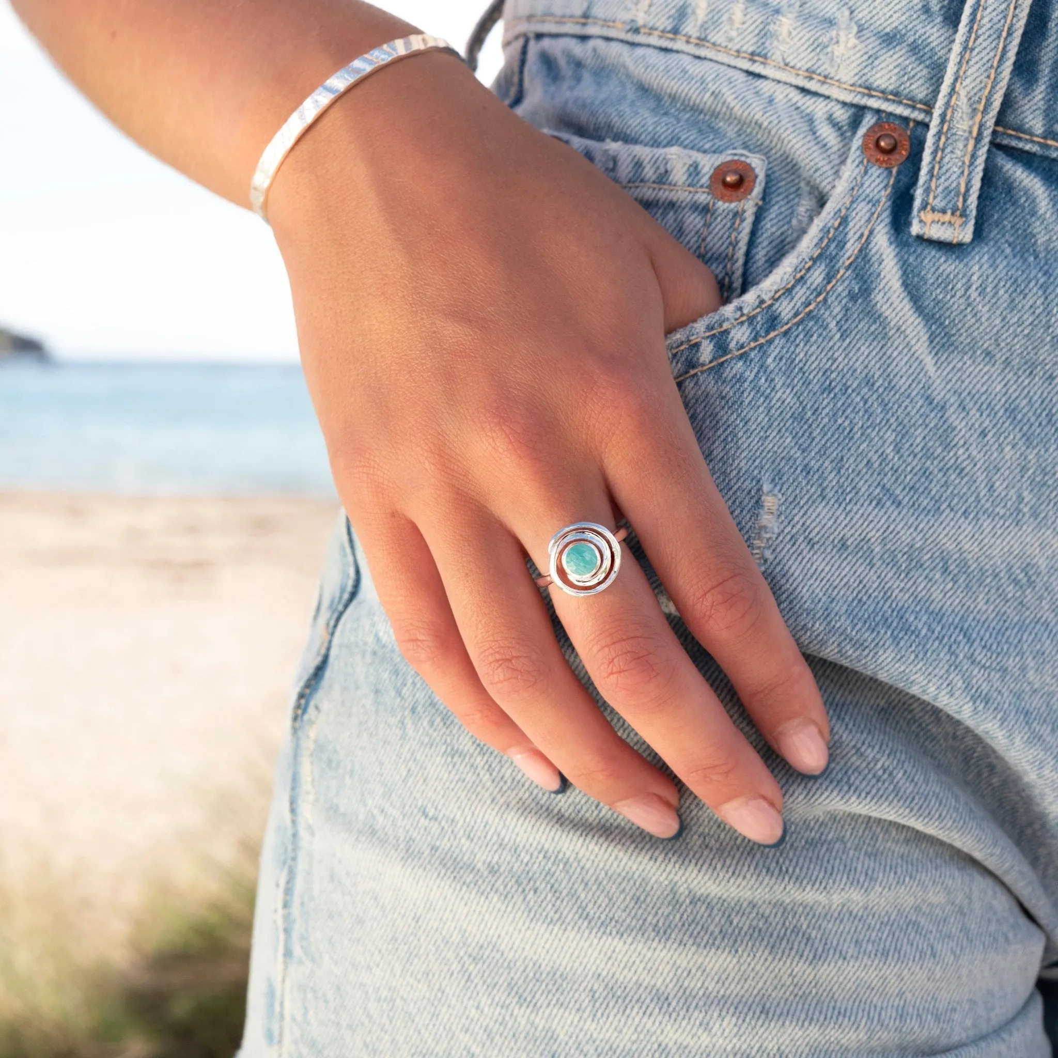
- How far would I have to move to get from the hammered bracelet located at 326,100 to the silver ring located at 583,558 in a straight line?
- The straight-line distance between the hammered bracelet located at 326,100 and the silver ring located at 583,558 is 11.5 cm.
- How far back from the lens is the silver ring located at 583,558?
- Seen from the camera, the silver ring located at 583,558 lies at a depth of 30.0 cm.
